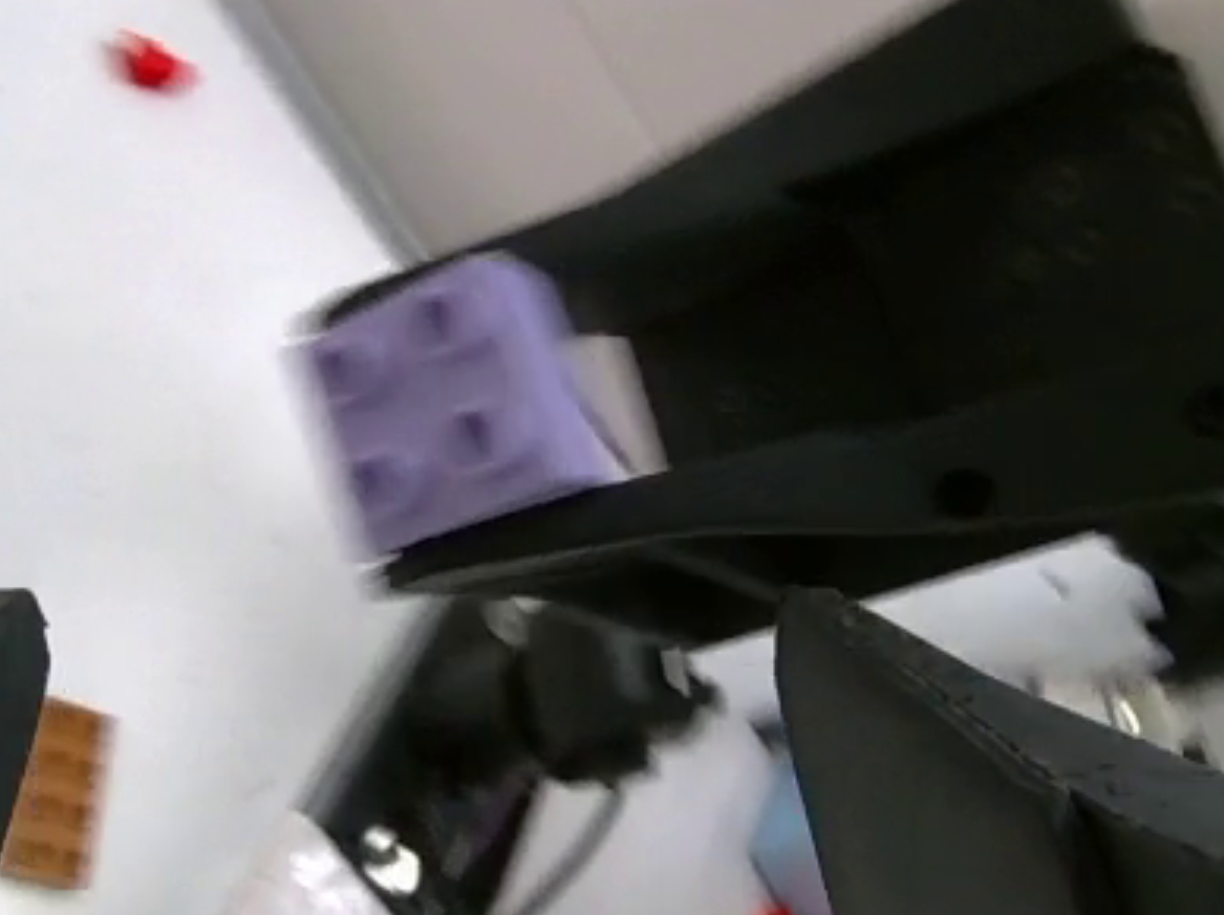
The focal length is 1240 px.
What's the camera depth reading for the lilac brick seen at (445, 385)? 6.2 inches
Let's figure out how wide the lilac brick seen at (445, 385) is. 1.2 inches
